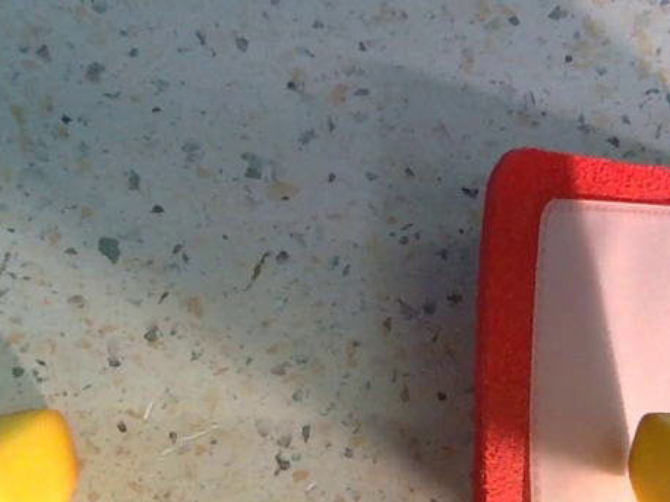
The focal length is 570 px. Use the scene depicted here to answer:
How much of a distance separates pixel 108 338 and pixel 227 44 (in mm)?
53

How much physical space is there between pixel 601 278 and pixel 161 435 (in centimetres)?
8.1

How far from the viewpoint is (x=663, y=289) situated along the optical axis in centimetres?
10.4

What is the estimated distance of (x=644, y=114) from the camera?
4.29 inches

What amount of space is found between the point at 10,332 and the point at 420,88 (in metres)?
0.080

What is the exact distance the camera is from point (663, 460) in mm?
85

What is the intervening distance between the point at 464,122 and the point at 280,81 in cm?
3.4

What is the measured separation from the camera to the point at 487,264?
0.093 metres

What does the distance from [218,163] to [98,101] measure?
21mm

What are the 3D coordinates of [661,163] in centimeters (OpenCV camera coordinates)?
(6.4, -1.7, 11.0)

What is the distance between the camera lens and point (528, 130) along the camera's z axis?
105mm

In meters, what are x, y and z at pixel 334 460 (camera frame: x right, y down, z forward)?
(0.000, 0.037, 0.103)

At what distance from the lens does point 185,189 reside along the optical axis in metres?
0.095

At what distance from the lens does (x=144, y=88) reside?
0.093 metres

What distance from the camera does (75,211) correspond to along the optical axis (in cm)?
9.3

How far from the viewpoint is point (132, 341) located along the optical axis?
0.314 ft

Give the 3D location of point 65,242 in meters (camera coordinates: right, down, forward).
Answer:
(-0.044, -0.001, 0.093)

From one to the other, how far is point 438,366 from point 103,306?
6.0cm
